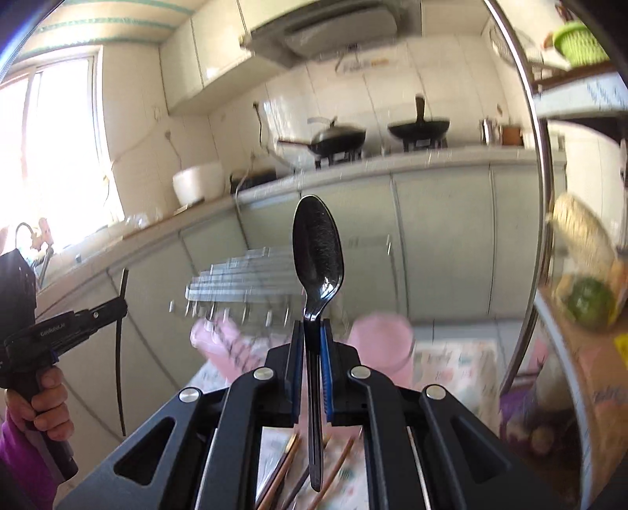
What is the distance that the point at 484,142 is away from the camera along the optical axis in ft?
2.69

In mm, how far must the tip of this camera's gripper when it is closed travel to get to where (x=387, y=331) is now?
111

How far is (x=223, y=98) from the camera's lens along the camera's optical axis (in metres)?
1.36

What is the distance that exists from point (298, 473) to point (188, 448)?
273mm

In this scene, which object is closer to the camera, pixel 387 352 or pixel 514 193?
pixel 387 352

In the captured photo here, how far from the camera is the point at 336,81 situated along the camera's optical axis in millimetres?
1151

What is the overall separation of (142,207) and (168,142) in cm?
52.1

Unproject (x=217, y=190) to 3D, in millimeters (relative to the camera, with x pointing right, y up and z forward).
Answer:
(-538, 437, 1247)

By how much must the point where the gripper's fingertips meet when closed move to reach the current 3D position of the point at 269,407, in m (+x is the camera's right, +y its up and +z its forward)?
(-0.015, -0.009, -0.060)

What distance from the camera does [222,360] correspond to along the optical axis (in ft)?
0.95

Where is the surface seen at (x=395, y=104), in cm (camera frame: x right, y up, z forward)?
(47.4, 93.9, 110.3)

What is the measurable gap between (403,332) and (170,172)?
65.66 inches

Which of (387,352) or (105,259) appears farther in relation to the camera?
(105,259)

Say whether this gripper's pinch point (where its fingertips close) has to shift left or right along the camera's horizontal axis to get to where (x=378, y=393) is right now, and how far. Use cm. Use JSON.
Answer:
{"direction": "right", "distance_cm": 2.0}

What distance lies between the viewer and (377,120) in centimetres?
119.2

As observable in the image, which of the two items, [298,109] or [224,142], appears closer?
[298,109]

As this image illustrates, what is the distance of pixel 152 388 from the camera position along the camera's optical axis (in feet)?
2.25

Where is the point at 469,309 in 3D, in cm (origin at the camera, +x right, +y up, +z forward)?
(71.0, -19.0, 91.8)

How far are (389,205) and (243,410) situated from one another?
91.8 cm

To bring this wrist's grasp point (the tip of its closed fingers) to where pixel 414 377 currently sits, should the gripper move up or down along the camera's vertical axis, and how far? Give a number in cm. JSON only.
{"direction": "down", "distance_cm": 12.9}

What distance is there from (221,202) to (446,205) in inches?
38.45

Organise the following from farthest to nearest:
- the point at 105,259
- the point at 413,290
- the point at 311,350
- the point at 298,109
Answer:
the point at 298,109 → the point at 413,290 → the point at 105,259 → the point at 311,350

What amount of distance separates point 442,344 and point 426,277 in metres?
0.66

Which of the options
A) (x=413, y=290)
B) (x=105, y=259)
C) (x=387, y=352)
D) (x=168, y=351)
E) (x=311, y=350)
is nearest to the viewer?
(x=311, y=350)

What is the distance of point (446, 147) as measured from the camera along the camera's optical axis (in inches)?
33.50

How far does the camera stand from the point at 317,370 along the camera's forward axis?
0.11m

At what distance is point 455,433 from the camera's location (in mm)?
48
